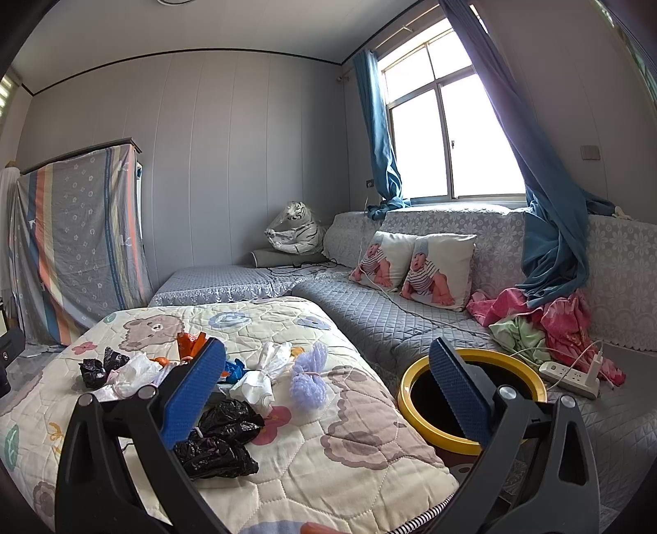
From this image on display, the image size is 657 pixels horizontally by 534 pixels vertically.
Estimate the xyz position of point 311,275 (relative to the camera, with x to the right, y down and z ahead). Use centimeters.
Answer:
(-12.1, 5.7, 182.8)

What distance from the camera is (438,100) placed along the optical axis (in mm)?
1640

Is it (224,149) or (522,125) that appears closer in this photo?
(522,125)

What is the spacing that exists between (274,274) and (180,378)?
188.7 centimetres

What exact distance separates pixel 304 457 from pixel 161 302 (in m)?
1.48

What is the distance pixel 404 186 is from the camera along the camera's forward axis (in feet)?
7.10

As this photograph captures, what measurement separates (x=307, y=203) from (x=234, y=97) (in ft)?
4.90

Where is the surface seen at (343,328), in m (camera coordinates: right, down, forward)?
(0.061, 0.252, 1.014)

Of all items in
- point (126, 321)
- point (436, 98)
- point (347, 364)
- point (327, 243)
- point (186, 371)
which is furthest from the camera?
point (327, 243)

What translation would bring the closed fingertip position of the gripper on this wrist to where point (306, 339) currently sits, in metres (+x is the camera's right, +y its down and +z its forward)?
(-0.046, 0.111, 0.375)

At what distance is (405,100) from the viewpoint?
1.98 metres

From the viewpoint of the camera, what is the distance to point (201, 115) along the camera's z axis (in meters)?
2.04

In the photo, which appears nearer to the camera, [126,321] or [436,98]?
[126,321]

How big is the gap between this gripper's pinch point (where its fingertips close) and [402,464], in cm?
19.5

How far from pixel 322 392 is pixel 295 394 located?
0.04 meters

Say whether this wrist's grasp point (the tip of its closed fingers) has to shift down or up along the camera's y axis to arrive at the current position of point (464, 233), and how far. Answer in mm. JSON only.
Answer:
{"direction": "up", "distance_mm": 218}

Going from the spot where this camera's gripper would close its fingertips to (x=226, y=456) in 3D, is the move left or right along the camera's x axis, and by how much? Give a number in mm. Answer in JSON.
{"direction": "left", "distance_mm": 98}

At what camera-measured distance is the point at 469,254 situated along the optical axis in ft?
3.46

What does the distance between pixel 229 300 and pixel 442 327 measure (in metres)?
1.22

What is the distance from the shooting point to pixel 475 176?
5.143ft

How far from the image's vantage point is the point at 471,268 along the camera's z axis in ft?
3.47

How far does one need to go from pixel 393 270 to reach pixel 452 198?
0.89 metres

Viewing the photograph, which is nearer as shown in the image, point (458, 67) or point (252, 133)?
point (458, 67)

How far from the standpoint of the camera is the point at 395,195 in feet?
6.54

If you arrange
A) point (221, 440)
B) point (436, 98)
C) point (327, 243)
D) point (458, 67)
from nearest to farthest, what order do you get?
point (221, 440)
point (458, 67)
point (436, 98)
point (327, 243)

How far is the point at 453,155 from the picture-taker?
5.558ft

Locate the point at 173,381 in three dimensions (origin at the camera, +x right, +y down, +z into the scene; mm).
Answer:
(-55, 40, 70)
